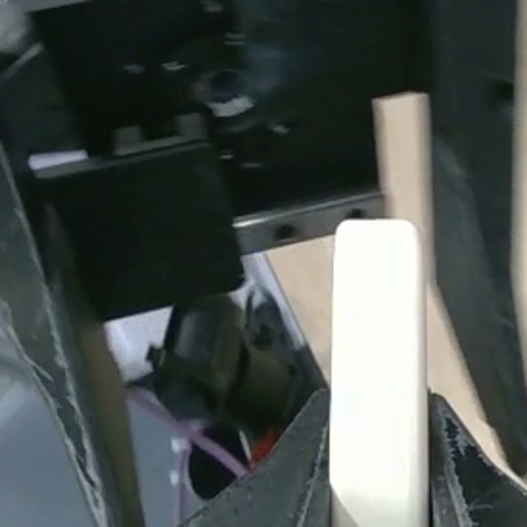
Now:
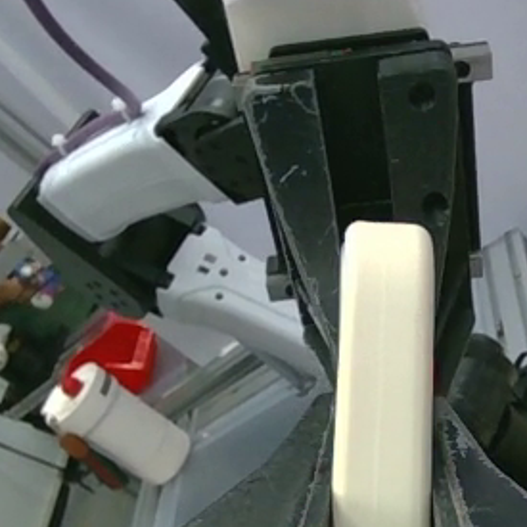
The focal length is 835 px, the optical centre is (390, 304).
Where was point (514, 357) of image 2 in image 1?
[242, 298]
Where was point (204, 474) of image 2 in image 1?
out of view
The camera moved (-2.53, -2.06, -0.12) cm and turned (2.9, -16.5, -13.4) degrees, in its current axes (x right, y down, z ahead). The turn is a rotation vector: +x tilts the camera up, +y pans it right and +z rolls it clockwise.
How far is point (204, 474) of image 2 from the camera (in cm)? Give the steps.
Match in image 1: out of view, so can't triangulate
Depth ≈ 100.4 cm
